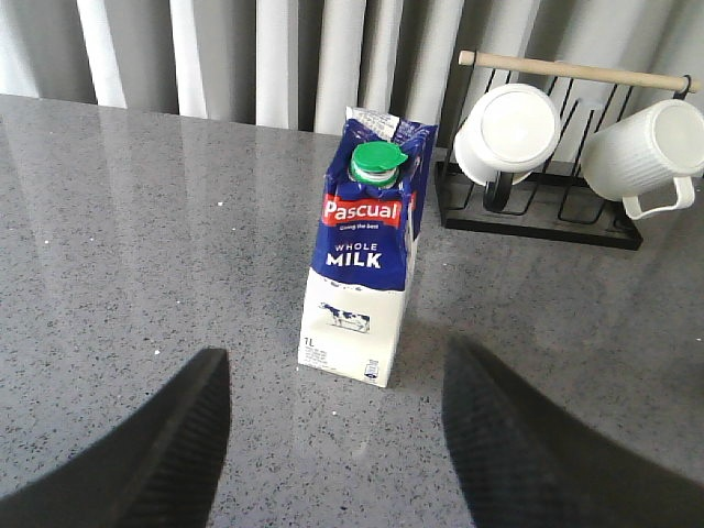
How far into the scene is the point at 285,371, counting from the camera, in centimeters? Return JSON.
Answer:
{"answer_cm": 43.7}
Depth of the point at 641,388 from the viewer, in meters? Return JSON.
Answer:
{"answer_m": 0.466}
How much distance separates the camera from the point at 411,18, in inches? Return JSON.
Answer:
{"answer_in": 27.1}
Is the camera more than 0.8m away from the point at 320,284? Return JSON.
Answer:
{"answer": false}
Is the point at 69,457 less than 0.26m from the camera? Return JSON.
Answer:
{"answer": false}
